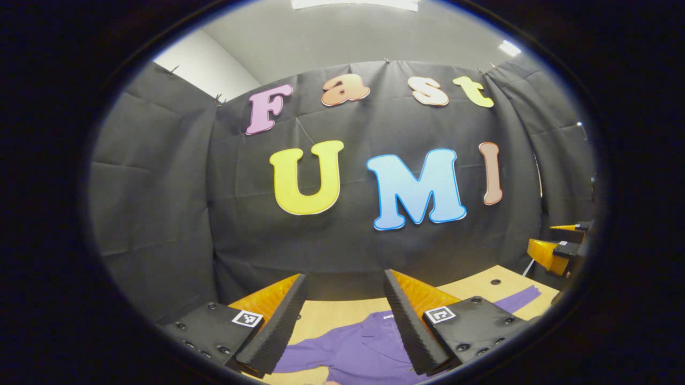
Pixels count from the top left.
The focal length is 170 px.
Q: What's the spatial distance between the tan table near (342,312) and the point at (275,206)?
A: 24.3 in
Q: What's the distance between the point at (427,262) and the point at (411,230)?
A: Just about 7.5 in.
Q: the tan table near (342,312) further from lens than the point at (275,206)
A: nope
Q: Looking at this photo, is the point at (252,116) or the point at (427,262) farther from where the picture was taken?
A: Farther: the point at (252,116)
Q: How far is the point at (311,217) from me, looking through this camera?
A: About 28.7 in.
Q: Kindly provide the distance between the point at (322,106) and the point at (366,177).
A: Just about 20.8 in.
